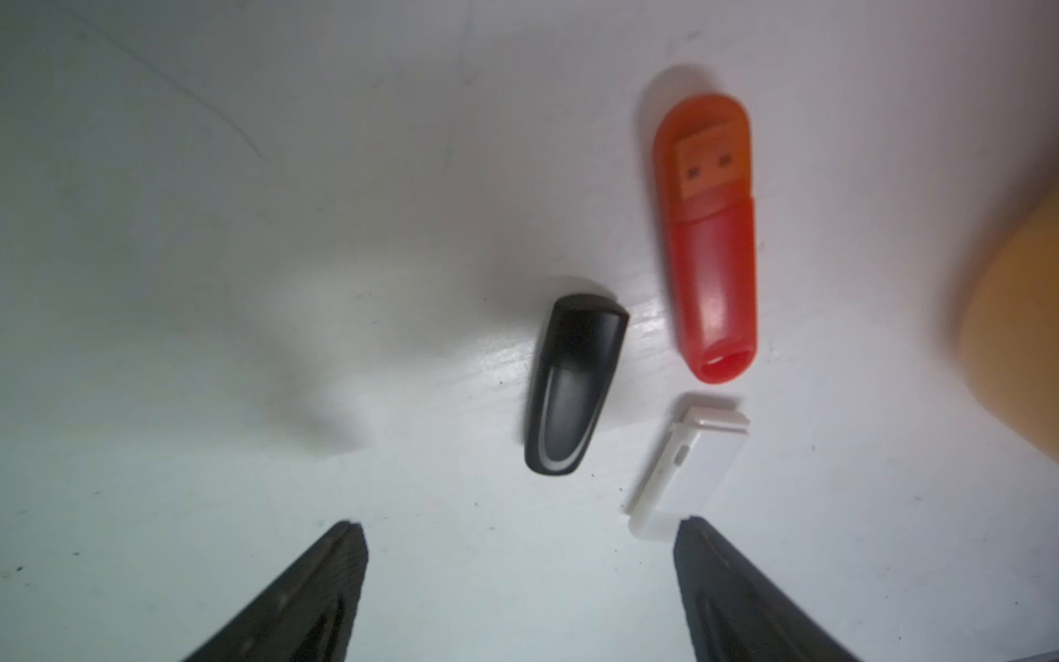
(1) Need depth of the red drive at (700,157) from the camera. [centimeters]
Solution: Roughly 6.9 centimeters from the viewpoint.
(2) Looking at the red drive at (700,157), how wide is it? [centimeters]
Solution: Probably around 1.8 centimeters.
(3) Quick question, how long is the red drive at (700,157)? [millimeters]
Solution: Maybe 62 millimeters.
